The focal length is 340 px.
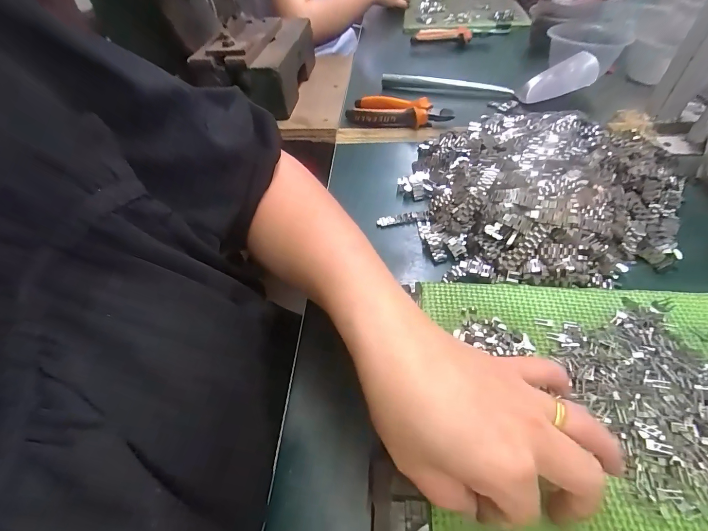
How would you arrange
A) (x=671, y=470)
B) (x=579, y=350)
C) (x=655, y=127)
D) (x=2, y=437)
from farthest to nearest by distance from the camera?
(x=655, y=127) > (x=579, y=350) > (x=671, y=470) > (x=2, y=437)

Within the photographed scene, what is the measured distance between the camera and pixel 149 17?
531mm

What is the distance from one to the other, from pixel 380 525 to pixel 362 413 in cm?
6.6

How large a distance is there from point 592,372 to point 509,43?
699 millimetres

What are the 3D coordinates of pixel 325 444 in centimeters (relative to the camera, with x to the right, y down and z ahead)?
(-1.9, 12.2, 22.9)

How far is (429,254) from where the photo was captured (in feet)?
1.074

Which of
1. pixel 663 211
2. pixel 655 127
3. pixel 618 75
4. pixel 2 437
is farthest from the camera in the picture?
pixel 618 75

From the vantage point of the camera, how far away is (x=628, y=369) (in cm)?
23.5

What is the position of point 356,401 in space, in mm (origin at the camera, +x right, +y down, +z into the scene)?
(2, 98, 242)

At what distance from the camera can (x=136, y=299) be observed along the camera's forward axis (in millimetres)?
154

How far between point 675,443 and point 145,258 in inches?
12.70

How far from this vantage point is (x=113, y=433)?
12.3cm

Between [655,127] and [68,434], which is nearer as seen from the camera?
[68,434]

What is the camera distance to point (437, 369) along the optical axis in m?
0.161

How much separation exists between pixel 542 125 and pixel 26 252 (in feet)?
1.513

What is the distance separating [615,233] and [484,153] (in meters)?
0.151

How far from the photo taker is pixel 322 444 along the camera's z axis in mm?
229

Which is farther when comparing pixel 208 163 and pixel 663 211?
pixel 663 211

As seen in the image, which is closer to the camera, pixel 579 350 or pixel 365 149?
pixel 579 350

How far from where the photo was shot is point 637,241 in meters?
0.312

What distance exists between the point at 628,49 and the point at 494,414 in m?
0.665

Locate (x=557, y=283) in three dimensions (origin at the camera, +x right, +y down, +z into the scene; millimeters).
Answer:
(176, 15, 291)

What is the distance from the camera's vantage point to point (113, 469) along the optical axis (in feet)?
0.380
